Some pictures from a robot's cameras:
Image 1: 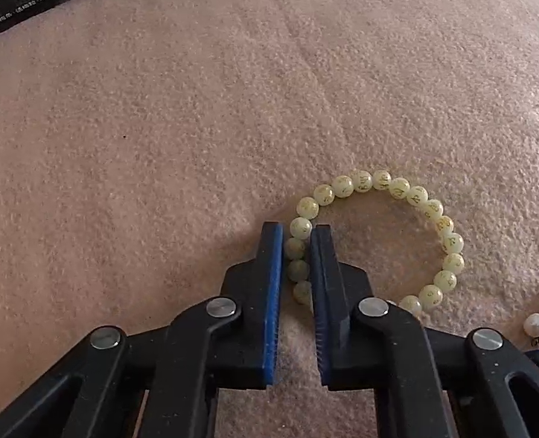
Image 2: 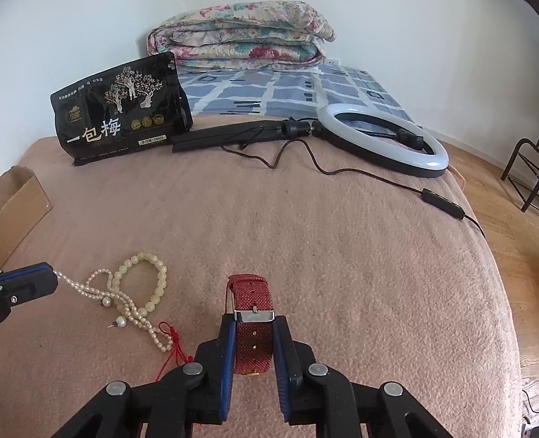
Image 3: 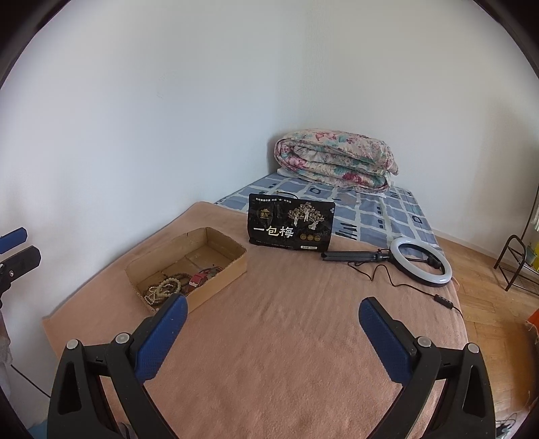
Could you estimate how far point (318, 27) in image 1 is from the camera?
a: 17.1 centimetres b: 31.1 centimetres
a
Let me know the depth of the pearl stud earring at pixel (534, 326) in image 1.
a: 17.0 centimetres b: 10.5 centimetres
b
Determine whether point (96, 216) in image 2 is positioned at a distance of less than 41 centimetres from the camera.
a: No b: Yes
b
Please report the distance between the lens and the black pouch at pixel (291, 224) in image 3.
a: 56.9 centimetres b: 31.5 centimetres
a
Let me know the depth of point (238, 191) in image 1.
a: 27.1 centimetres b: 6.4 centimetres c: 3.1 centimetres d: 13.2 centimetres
d
